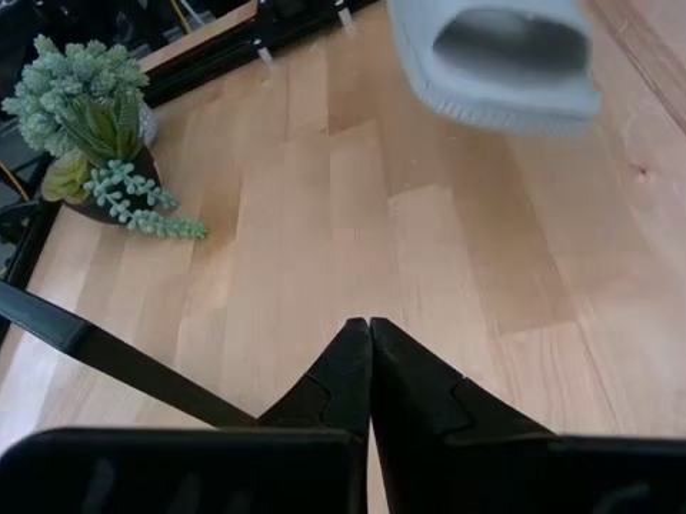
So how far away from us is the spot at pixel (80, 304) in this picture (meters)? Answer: About 0.460 m.
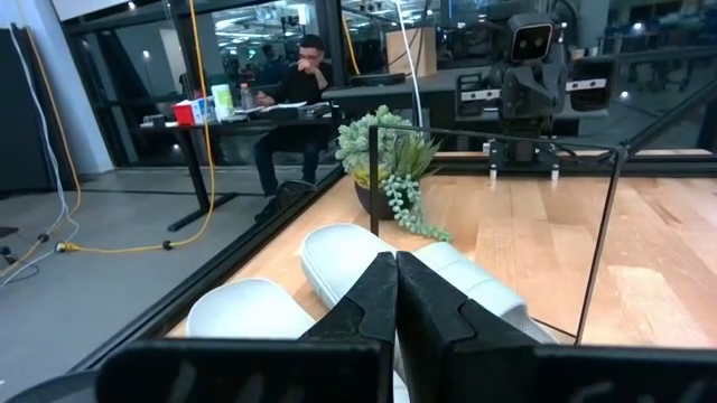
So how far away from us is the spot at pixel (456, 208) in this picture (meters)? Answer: About 0.602 m.
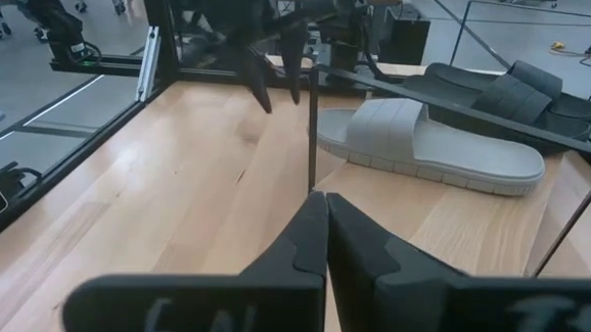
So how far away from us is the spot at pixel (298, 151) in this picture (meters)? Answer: About 0.490 m.
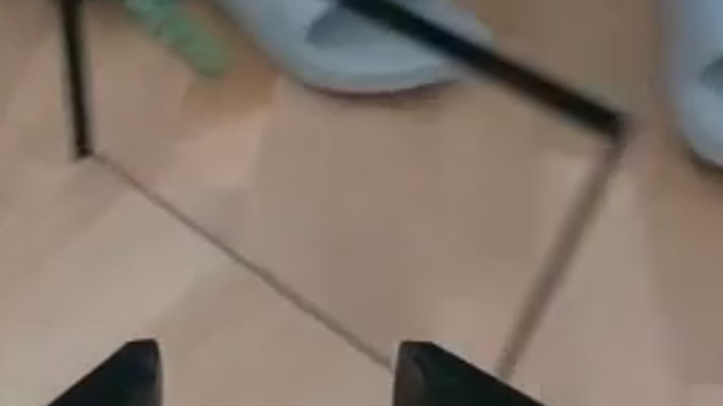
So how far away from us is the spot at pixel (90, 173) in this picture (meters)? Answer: About 0.368 m.
